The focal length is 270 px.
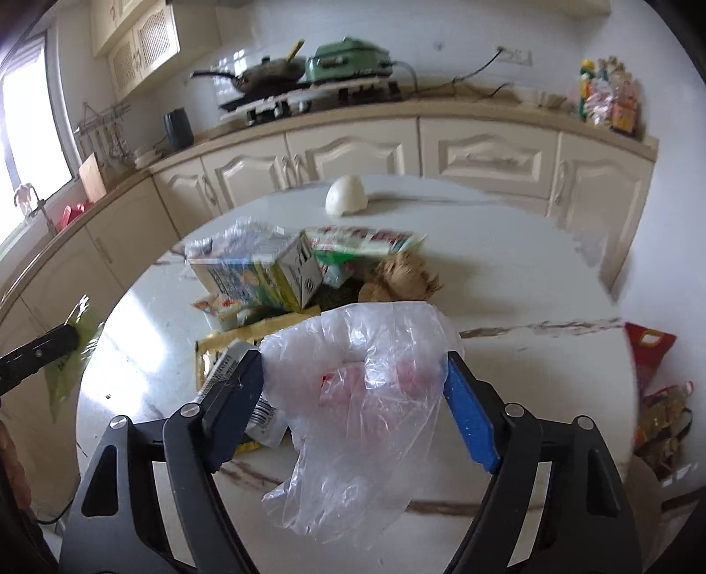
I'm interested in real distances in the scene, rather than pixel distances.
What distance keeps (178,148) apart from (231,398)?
1500 mm

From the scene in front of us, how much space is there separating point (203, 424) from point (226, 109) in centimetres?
111.6

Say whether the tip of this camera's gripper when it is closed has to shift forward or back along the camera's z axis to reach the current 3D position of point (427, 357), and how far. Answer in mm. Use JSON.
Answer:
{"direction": "back", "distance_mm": 19}

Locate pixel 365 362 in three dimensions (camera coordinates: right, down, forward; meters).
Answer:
(0.007, 0.035, 0.118)

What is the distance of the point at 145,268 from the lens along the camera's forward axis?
1.006 m

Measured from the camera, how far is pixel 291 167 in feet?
2.630

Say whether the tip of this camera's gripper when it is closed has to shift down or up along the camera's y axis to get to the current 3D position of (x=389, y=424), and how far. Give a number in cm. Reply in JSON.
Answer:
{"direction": "down", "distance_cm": 2.2}

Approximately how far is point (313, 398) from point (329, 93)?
1120mm

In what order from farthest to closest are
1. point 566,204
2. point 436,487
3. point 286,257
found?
1. point 566,204
2. point 286,257
3. point 436,487

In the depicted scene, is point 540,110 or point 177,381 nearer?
point 177,381

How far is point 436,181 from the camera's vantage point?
0.364m

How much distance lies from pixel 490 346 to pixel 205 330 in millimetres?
228

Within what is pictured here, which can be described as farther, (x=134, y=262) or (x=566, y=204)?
(x=134, y=262)

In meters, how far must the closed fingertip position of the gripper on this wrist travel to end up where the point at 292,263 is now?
0.081

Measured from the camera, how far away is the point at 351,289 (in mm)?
213

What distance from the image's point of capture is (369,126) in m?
0.653

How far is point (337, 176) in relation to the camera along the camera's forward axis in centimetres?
78.5

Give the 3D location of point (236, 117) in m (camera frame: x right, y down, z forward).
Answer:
(-0.644, -0.942, 1.239)

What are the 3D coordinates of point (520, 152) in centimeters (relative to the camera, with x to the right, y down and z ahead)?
(45.7, -35.3, 56.5)

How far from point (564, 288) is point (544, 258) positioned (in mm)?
41

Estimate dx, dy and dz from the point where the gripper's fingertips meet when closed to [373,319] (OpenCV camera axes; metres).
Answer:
(0.010, -0.019, 0.001)

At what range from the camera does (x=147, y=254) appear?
1011 millimetres

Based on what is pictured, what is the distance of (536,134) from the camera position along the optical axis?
512 mm

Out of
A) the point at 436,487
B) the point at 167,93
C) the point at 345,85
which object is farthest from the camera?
the point at 167,93

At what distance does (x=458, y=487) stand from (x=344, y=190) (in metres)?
0.310

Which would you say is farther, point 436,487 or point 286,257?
point 286,257

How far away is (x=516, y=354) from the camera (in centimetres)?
15.0
